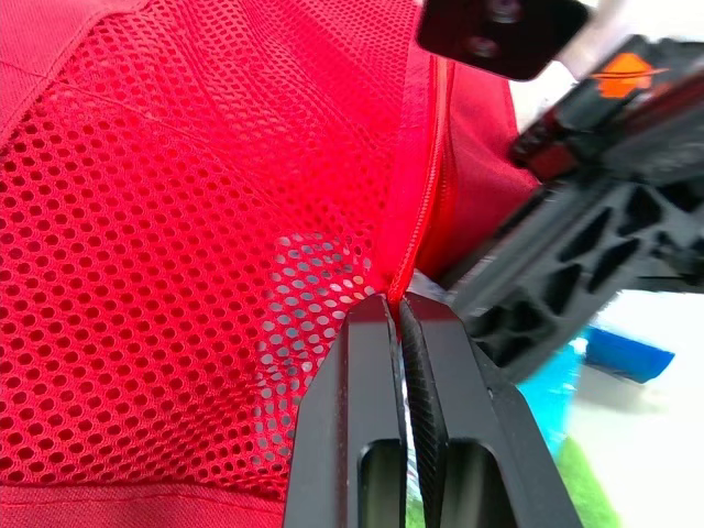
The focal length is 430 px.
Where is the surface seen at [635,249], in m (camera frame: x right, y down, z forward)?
(0.066, -0.004, 0.100)

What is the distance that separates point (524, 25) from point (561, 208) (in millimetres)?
45

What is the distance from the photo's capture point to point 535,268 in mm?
104

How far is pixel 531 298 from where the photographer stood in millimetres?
105

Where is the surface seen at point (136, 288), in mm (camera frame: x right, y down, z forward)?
(-58, 6, 114)

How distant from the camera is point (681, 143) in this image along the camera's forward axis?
0.084m

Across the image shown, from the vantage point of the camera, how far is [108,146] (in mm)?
129

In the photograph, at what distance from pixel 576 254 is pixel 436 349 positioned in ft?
0.179

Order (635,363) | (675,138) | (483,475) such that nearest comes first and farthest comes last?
(483,475)
(675,138)
(635,363)

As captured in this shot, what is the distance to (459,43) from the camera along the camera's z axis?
110mm

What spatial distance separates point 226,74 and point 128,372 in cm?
11.4

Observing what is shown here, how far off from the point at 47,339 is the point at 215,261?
0.146 ft

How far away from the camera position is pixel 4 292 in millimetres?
108

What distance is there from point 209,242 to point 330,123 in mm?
61

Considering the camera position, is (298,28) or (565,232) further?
(298,28)

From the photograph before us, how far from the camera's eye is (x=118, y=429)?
0.103m

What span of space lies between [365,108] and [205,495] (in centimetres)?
13.0

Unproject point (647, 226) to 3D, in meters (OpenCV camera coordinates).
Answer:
(0.068, -0.009, 0.098)

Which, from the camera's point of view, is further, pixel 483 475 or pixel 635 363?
pixel 635 363

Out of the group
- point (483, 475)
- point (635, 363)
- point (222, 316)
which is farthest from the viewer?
point (635, 363)

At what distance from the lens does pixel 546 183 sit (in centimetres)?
11.0

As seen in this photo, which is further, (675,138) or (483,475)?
(675,138)

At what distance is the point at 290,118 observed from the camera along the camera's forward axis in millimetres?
149
